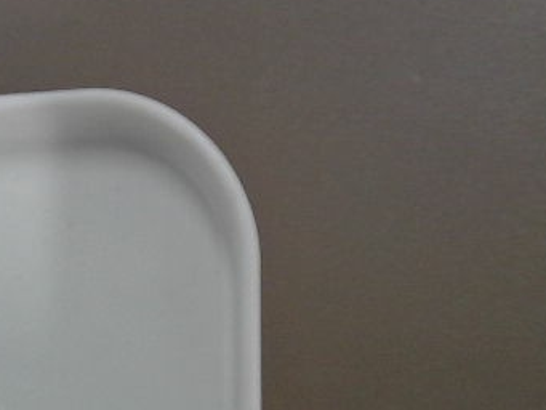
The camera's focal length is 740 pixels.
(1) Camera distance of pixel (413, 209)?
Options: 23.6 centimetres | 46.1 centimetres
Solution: 23.6 centimetres
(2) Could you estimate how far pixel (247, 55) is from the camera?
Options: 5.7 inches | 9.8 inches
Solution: 9.8 inches
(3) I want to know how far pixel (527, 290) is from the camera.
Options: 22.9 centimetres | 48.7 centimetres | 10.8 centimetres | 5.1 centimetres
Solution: 22.9 centimetres
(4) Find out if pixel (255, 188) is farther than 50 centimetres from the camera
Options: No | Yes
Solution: No
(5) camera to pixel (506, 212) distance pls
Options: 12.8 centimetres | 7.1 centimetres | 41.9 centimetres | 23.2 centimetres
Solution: 23.2 centimetres
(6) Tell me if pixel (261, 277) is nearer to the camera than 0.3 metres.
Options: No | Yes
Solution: Yes
